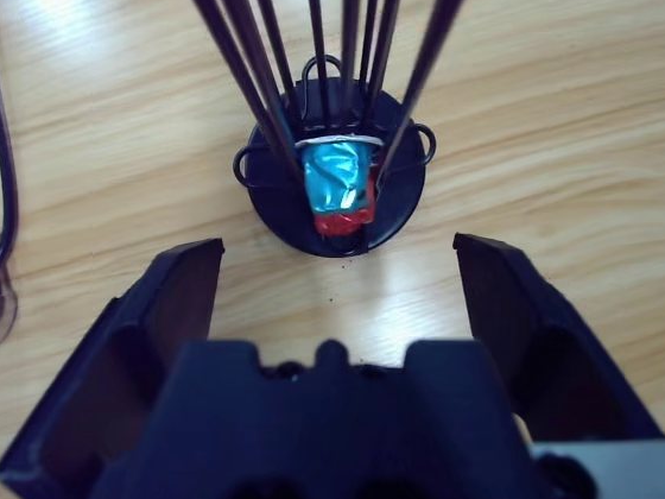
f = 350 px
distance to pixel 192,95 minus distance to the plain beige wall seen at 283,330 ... plain beige wall not visible
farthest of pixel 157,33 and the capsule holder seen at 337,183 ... pixel 157,33
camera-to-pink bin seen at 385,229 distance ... no pink bin in this image
